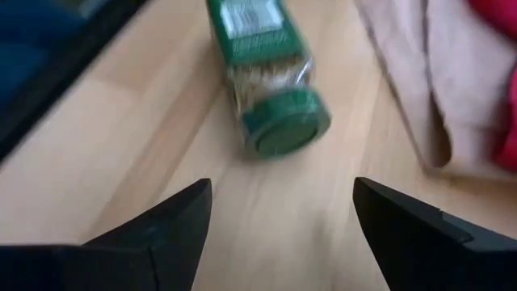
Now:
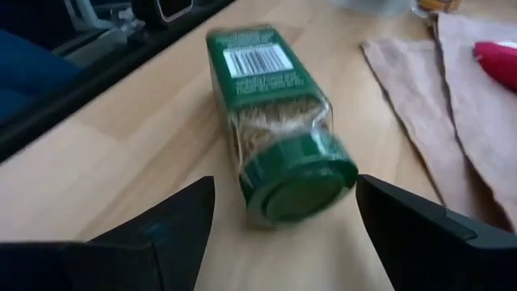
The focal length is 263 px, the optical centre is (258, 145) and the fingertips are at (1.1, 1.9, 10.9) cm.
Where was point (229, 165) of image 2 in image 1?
[230, 108]
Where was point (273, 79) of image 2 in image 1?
[265, 39]
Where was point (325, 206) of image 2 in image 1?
[303, 145]
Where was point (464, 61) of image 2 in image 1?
out of view
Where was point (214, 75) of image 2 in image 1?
[213, 28]
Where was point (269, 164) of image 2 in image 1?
[261, 115]
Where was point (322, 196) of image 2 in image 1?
[301, 137]
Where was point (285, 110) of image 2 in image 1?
[276, 64]
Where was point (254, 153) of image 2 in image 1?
[250, 103]
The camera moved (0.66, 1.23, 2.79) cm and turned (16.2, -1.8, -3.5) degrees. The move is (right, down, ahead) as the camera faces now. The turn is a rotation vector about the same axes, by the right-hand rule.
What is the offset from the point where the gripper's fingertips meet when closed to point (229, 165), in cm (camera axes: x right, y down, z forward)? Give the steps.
Match in image 1: (230, 108)
Lens distortion: small
With the camera's turn undone = (230, 108) rotated by (-16.2, 1.8, 3.5) degrees = (238, 181)
Shift in y = 181 - 165 = 16 px
Pixels from centre = 181 - 145 = 36 px
Depth = (focal length · move down - pixels from centre · move ahead) / shift = (263 · 1.23 - 36 · 2.79) / 16 = (323.49 - 100.44) / 16 = 223.05 / 16 = 13.9 cm
Right of the camera = (x - centre x) · depth / focal length = (229 - 258) · 13.9 / 263 = -1.5 cm
Down from the camera = (y - centre y) · depth / focal length = (165 - 145) · 13.9 / 263 = 1.1 cm
Offset = (right, down, depth) - fingertips = (-1.5, 1.1, 13.9) - (1.1, 1.9, 10.9) = (-2.6, -0.8, 3.0) cm
Between the fingers? no
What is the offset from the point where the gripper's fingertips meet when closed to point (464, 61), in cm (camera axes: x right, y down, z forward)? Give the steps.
Match in image 1: out of view, so can't triangulate
Depth ≈ 19.9 cm
Right of the camera ≈ 15.8 cm
Down from the camera ≈ -6.5 cm
Offset = (right, down, depth) - fingertips = (15.8, -6.5, 19.9) - (1.1, 1.9, 10.9) = (14.7, -8.4, 9.0) cm
Between the fingers? no
